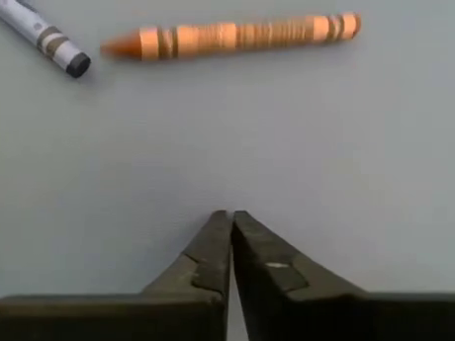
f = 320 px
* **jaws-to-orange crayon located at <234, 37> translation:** right 3mm, then up 62mm, then forward 19mm
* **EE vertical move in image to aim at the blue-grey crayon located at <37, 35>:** up
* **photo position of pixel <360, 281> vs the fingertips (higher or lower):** lower
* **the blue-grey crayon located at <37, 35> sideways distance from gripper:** left 56mm
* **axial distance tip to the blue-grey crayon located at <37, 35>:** 6mm
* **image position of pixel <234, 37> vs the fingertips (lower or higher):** higher
